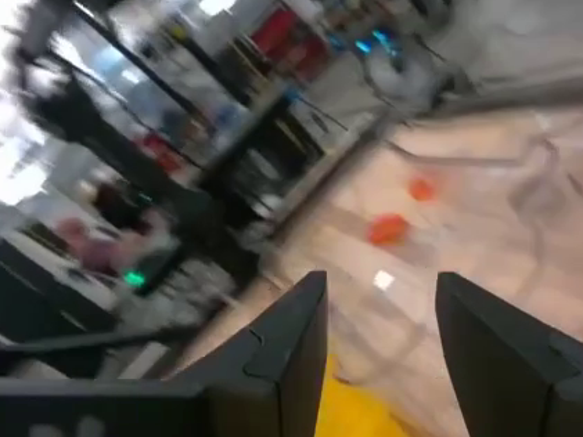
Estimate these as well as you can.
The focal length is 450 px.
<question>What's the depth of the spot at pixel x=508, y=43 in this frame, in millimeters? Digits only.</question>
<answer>3098</answer>
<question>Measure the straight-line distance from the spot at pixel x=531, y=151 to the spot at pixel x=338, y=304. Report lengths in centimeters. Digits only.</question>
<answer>25.5</answer>
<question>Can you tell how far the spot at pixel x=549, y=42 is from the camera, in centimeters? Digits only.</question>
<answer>262.7</answer>
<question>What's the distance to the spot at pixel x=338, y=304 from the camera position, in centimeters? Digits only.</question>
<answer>49.4</answer>
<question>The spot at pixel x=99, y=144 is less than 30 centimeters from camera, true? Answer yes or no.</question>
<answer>No.</answer>
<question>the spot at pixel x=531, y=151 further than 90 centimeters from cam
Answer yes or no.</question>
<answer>No.</answer>
